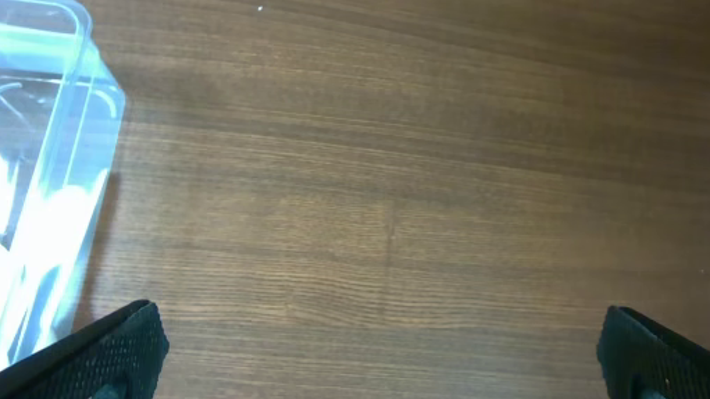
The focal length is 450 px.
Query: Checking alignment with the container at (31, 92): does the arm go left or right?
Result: The container? left.
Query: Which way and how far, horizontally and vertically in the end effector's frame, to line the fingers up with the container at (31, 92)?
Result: Move 0.286 m to the left and 0.030 m down.
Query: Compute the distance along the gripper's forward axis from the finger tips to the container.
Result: 0.279 m or so.
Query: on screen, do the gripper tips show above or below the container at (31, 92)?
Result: The gripper tips appear below the container at (31, 92) in the image.
